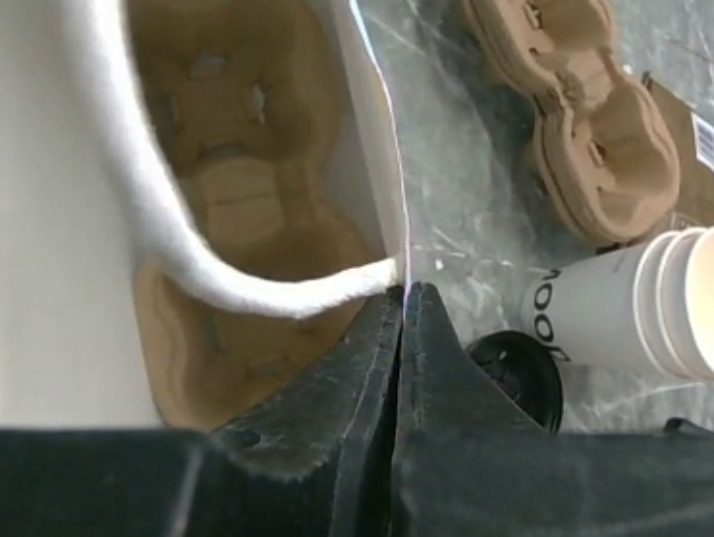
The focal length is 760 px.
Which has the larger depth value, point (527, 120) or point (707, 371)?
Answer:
Point (527, 120)
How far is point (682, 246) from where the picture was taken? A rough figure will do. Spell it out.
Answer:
Forty centimetres
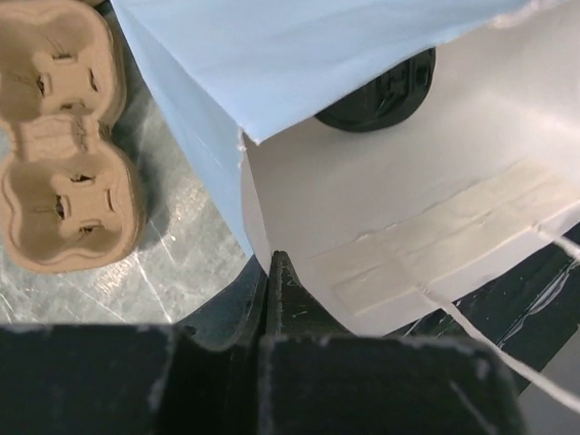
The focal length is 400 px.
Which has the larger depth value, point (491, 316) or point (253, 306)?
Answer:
Point (491, 316)
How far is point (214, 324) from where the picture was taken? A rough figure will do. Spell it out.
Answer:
Eight centimetres
